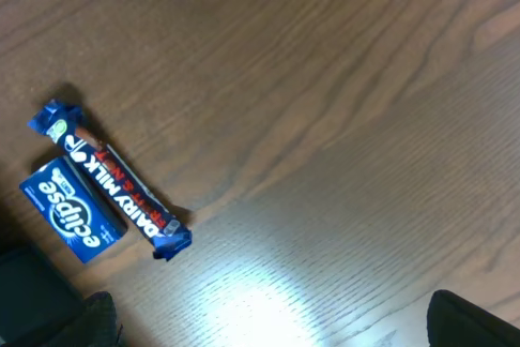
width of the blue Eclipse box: 4.1 cm
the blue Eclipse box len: 7.7 cm
